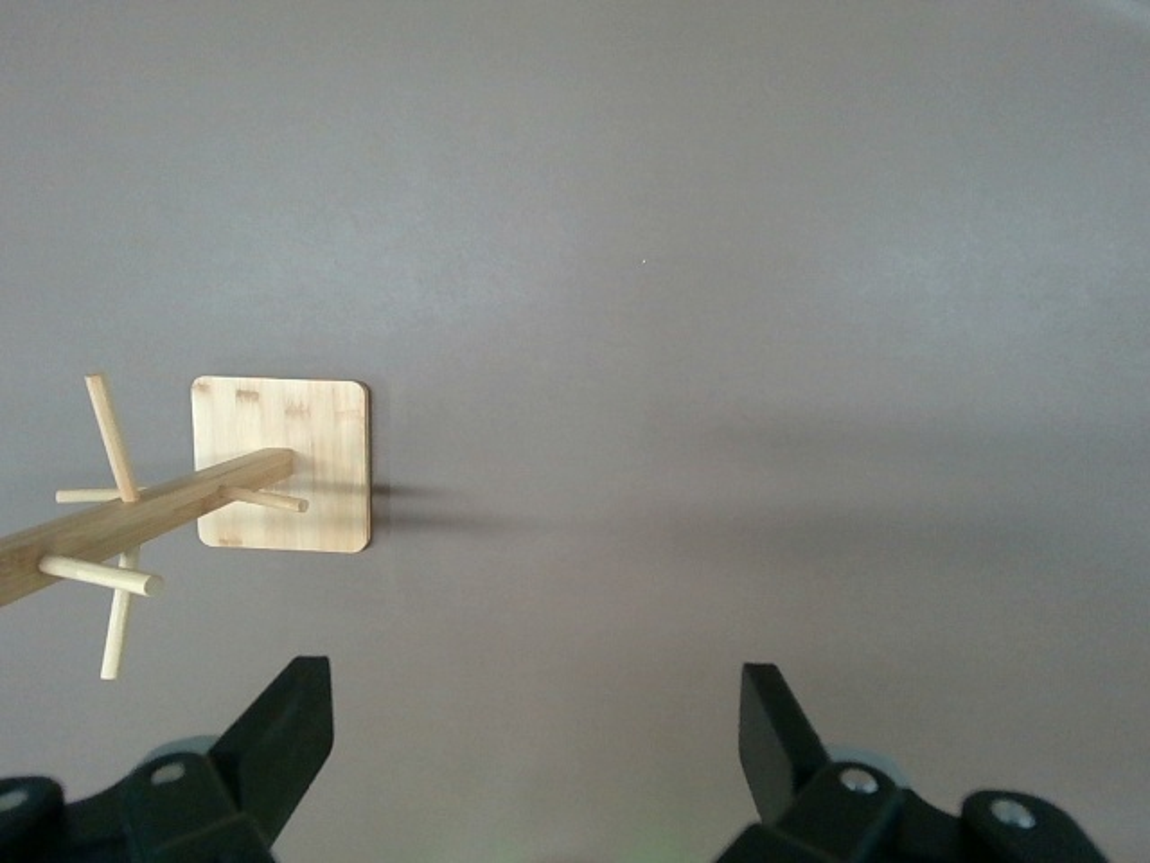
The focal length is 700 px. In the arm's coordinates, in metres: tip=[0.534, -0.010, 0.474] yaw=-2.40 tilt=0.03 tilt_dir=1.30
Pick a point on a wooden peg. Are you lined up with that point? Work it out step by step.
Wooden peg: at (54, 565)
Where the gripper would land: (582, 453)
Gap right in the picture ≈ -0.252 m
Gap up in the picture ≈ -0.013 m
Picture right, in the arm's axes = (cos(yaw), sin(yaw)) = (cos(-2.40), sin(-2.40)) = (-0.737, -0.675)
Picture up, in the arm's axes = (-sin(yaw), cos(yaw)) = (0.675, -0.737)
Move = gap right × picture right + gap up × picture up = -0.252 × (-0.737, -0.675) + (-0.013) × (0.675, -0.737) = (0.177, 0.180) m
New position = tip + move = (0.534, -0.010) + (0.177, 0.180) = (0.711, 0.170) m
Length of the move = √(0.177² + 0.180²) = 0.252 m
Lined up (within 0.02 m)? 0.252 ≥ 0.02, so no
